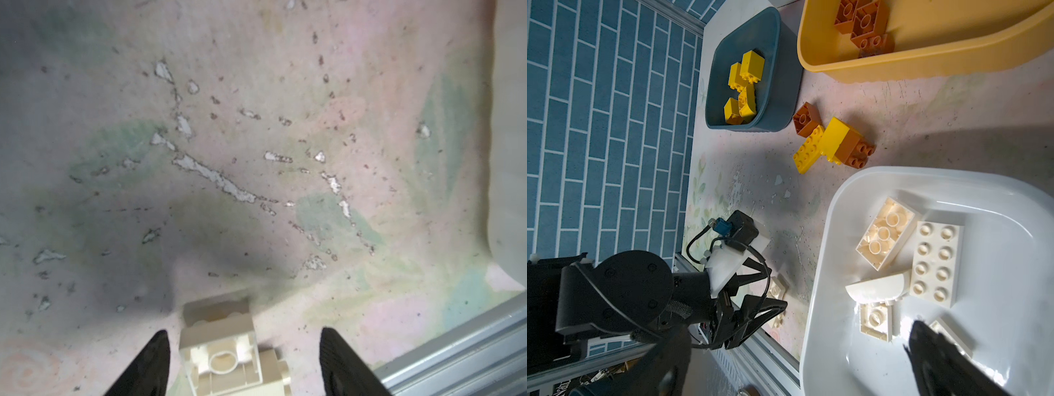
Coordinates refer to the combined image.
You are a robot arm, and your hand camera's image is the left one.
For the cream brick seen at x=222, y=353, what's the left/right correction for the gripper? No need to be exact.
0.01 meters to the left
